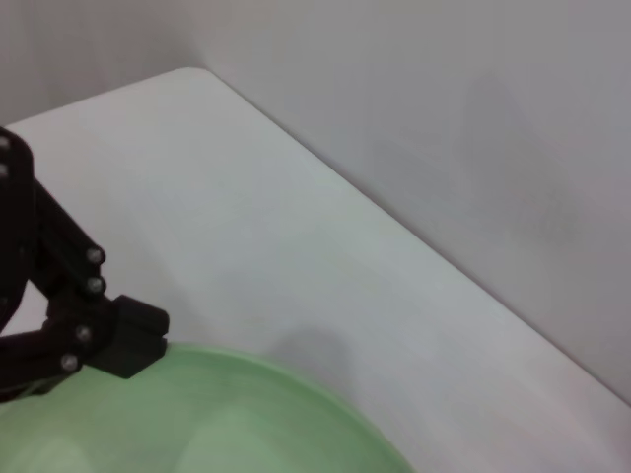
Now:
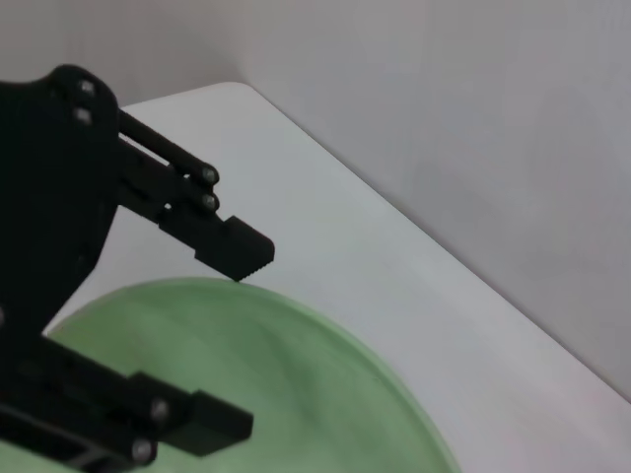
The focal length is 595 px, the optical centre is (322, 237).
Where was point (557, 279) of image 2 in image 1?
[515, 254]
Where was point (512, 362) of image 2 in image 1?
[475, 336]
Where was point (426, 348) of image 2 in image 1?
[393, 329]
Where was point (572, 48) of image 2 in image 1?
[514, 31]
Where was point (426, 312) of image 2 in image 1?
[392, 293]
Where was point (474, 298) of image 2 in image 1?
[438, 275]
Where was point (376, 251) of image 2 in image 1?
[341, 236]
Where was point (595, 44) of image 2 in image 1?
[535, 26]
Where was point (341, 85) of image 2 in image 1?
[298, 70]
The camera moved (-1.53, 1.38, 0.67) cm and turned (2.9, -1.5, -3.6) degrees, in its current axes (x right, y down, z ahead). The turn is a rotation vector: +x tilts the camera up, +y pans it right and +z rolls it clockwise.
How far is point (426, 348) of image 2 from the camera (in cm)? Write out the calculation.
Match in image 1: (393, 329)
Lens distortion: small
Corrected for the turn = (393, 329) rotated by (-2.9, 1.5, 3.6) degrees = (403, 365)
Shift in x = 403 - 426 = -23 px
Pixels from centre = 403 - 322 = 81 px
Depth = (focal length * move right - pixels from centre * move ahead) / shift = (595 * (-1.53) - 81 * 0.67) / (-23) = (-910.35 - 54.27) / (-23) = -964.62 / (-23) = 41.9 cm
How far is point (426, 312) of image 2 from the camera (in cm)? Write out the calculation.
Match in image 1: (392, 293)
Lens distortion: small
Corrected for the turn = (392, 293) rotated by (-2.9, 1.5, 3.6) degrees = (404, 329)
Shift in x = 404 - 426 = -22 px
Pixels from centre = 404 - 322 = 82 px
Depth = (focal length * move right - pixels from centre * move ahead) / shift = (595 * (-1.53) - 82 * 0.67) / (-22) = (-910.35 - 54.94) / (-22) = -965.29 / (-22) = 43.9 cm
